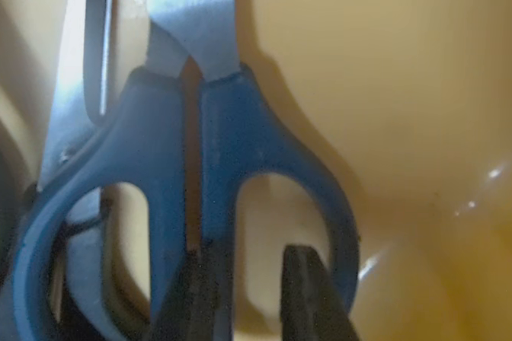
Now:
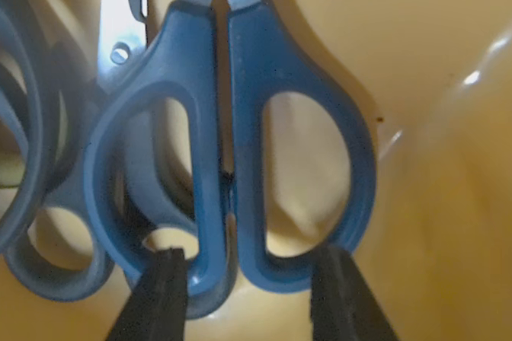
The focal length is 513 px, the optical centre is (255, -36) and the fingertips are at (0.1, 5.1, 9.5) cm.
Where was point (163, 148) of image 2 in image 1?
[113, 267]
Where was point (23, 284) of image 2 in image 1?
out of view
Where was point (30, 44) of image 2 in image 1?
out of view
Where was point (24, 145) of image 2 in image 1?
out of view
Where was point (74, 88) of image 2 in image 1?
[8, 202]
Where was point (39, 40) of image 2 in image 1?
out of view
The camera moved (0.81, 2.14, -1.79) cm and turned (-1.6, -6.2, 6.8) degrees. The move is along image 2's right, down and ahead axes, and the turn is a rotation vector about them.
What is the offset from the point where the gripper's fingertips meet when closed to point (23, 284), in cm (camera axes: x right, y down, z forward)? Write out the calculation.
In image 1: out of view, so can't triangulate
Depth by eye: about 13.9 cm
Right of the camera: about -6.3 cm
Down from the camera: about 8.1 cm
From the fingertips = (right, down, depth) - fingertips = (-6.3, 8.1, 13.9) - (0.1, 5.1, 9.5) = (-6.4, 3.0, 4.4) cm
Between the fingers? no
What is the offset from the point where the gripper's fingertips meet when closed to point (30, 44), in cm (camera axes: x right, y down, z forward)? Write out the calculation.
In image 1: out of view, so can't triangulate
Depth by eye: about 11.7 cm
Right of the camera = (x - centre x) * depth / focal length = (30 - 255) * 11.7 / 513 = -5.1 cm
Down from the camera = (y - centre y) * depth / focal length = (44 - (-36)) * 11.7 / 513 = 1.8 cm
From the fingertips = (right, down, depth) - fingertips = (-5.1, 1.8, 11.7) - (0.1, 5.1, 9.5) = (-5.2, -3.3, 2.2) cm
Between the fingers? no
